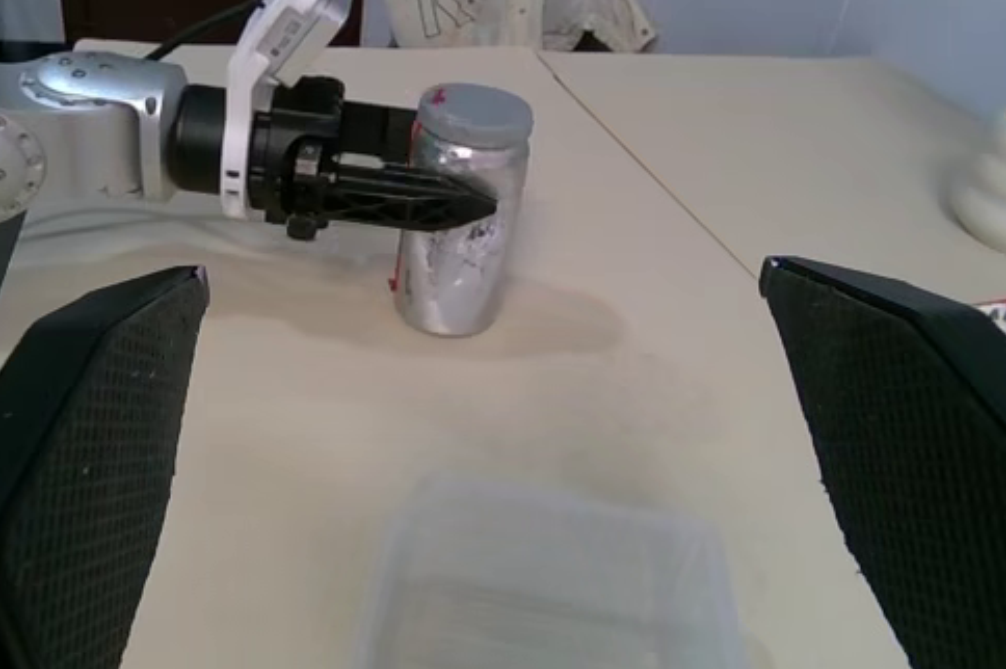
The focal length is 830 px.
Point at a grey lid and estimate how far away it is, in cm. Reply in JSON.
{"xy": [464, 115], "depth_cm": 36.4}
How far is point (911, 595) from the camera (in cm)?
7.3
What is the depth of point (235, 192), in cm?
35.6
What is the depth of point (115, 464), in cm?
7.4
